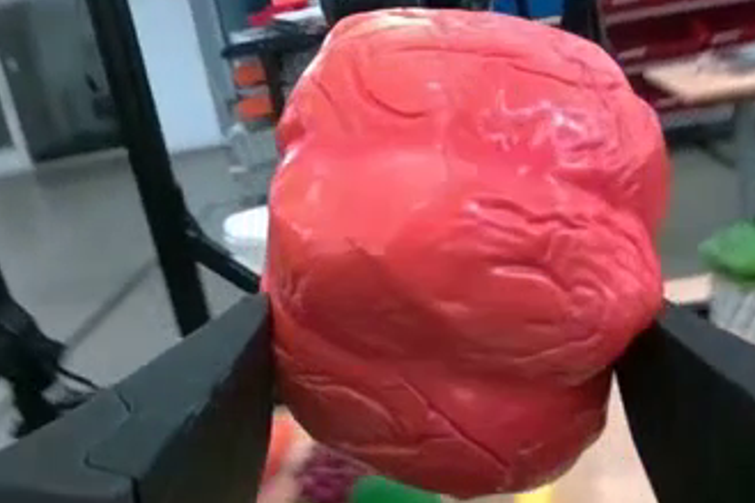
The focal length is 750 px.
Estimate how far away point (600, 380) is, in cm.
9.6
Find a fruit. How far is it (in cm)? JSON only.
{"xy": [462, 276], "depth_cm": 8.3}
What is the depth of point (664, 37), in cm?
436.1
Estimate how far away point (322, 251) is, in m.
0.087
